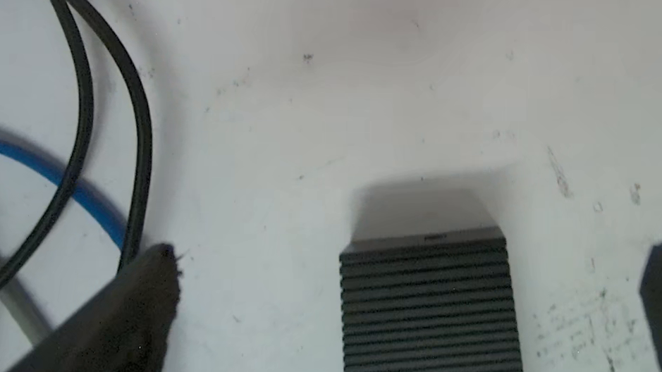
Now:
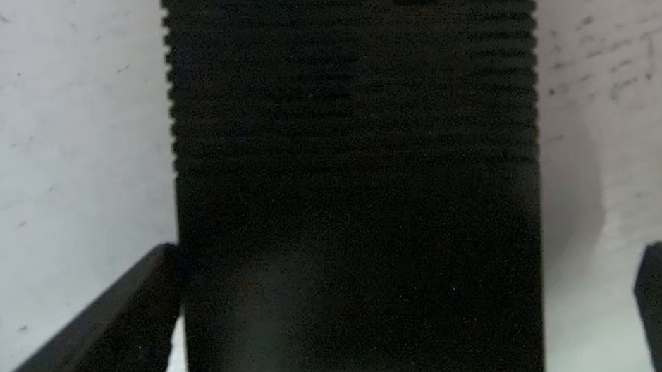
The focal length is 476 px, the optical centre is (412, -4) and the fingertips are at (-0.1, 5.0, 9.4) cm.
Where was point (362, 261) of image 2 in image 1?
out of view
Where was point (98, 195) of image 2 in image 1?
out of view
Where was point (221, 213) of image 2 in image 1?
out of view
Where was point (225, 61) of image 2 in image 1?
[370, 349]
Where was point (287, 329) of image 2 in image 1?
out of view
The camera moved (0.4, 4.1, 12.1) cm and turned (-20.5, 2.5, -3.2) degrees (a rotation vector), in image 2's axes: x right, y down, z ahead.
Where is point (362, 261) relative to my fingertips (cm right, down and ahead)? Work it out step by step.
Match in image 1: out of view, so can't triangulate
Depth by eye ≈ 8.6 cm
Right of the camera ≈ -0.9 cm
Down from the camera ≈ 4.5 cm
From the fingertips = (right, down, depth) − fingertips = (-0.9, 4.5, 8.6) − (-0.1, 5.0, 9.4) = (-0.8, -0.5, -0.8) cm
Between the fingers? yes
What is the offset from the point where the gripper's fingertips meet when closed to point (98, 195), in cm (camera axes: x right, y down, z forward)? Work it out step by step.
Match in image 1: out of view, so can't triangulate
Depth by eye ≈ 11.0 cm
Right of the camera ≈ -7.3 cm
Down from the camera ≈ 4.3 cm
From the fingertips = (right, down, depth) − fingertips = (-7.3, 4.3, 11.0) − (-0.1, 5.0, 9.4) = (-7.2, -0.7, 1.6) cm
Between the fingers? no
